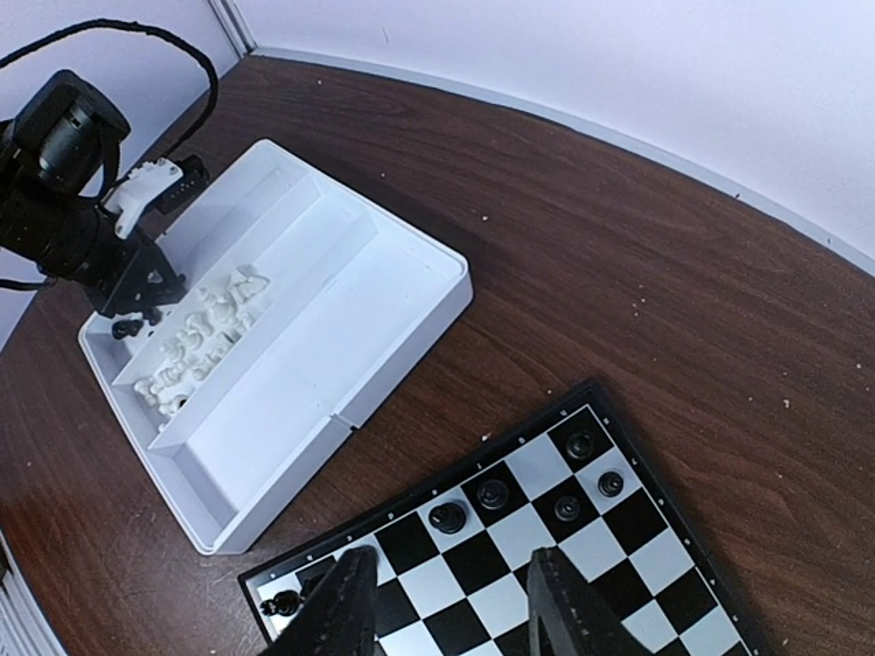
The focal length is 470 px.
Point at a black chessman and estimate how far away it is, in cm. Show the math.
Position in the image: (447, 515)
Edges: (431, 524), (464, 513)
Apparent span = sqrt((464 - 431)^2 + (524 - 513)^2) = 35 px
Physical span ≈ 2.1 cm
Depth = focal length * physical span / apparent span = 470 * 2.1 / 35 = 28.2 cm
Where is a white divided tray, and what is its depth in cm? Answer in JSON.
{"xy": [362, 293], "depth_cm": 36.0}
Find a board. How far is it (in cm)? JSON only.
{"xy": [451, 588], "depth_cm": 25.0}
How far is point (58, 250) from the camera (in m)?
0.245
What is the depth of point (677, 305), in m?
0.319
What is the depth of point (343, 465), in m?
0.309
